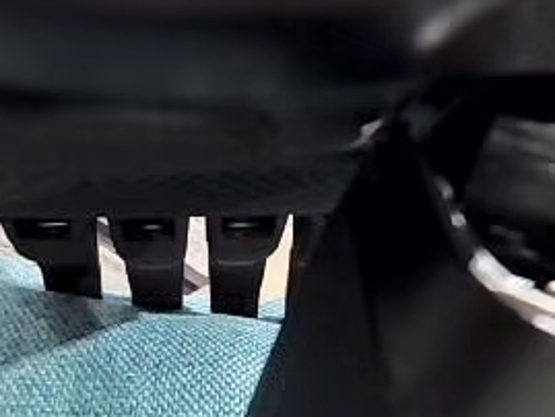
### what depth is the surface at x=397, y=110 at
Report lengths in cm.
about 6.3 cm

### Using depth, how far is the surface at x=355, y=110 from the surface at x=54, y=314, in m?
about 0.097 m

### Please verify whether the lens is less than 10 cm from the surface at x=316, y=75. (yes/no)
yes

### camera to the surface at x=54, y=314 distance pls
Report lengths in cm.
about 13.4 cm

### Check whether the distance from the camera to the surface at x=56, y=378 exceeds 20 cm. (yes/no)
no

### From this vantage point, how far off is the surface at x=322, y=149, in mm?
about 72 mm

